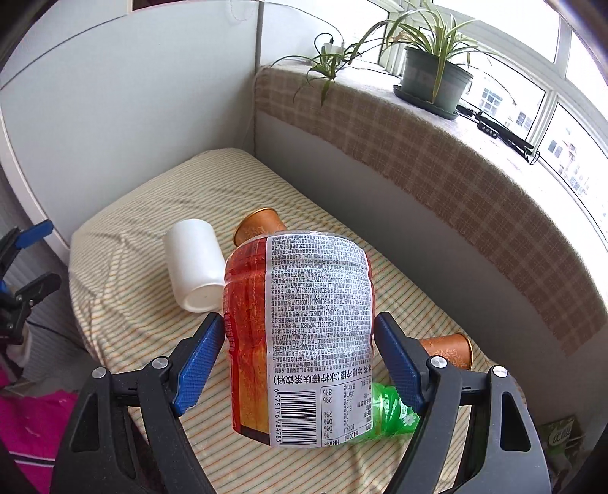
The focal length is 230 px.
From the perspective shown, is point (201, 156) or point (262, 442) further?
point (201, 156)

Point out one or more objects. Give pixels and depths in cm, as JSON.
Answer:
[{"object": "red bottle cut-off", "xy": [300, 338], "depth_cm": 8.6}]

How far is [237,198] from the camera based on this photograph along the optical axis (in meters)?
0.39

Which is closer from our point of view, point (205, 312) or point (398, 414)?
point (398, 414)

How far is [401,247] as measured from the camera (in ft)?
1.39

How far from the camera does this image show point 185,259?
234 mm

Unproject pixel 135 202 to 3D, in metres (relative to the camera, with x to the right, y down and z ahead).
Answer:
(-0.325, -0.100, 0.375)

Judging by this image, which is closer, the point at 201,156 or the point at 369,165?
the point at 369,165

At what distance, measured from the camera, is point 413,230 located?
0.39m

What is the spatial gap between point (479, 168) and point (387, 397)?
0.32m

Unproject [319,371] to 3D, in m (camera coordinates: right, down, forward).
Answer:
(0.008, 0.045, 0.081)

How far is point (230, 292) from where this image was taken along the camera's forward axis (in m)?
0.10

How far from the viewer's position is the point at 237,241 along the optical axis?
0.950 feet

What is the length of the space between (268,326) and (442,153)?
0.35 metres

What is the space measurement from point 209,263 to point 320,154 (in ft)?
1.15

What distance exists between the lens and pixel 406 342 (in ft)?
0.27

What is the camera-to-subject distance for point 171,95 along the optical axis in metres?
0.37

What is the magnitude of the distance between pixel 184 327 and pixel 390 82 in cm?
73.5
